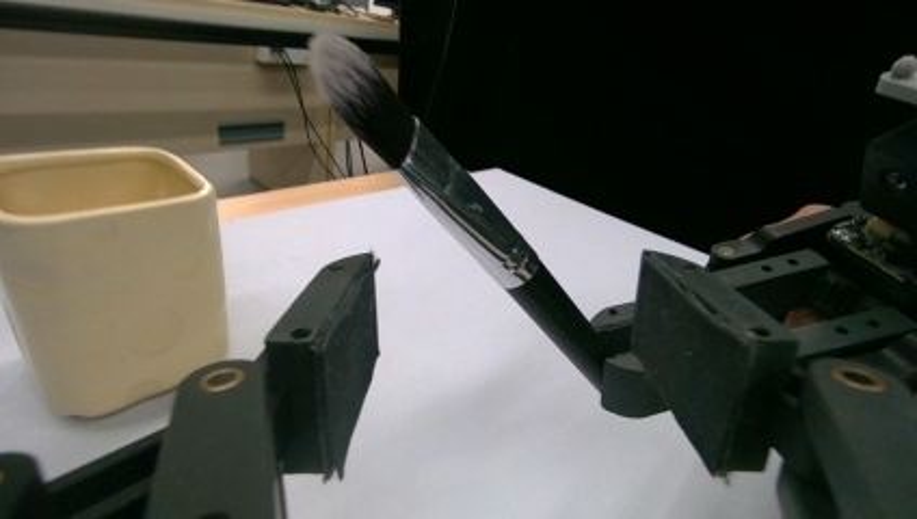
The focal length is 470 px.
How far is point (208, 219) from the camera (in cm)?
21.9
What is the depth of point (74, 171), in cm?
23.4
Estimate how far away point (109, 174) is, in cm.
24.6
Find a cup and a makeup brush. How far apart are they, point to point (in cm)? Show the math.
Cup: at (113, 284), depth ≈ 19.7 cm
Makeup brush: at (355, 87), depth ≈ 8.2 cm
Offset in the image plane ≈ 13.4 cm
Depth offset = 19.7 - 8.2 = 11.5 cm
Distance = √(offset in the image plane² + depth offset²) = √(13.4² + 11.5²) = 17.7 cm
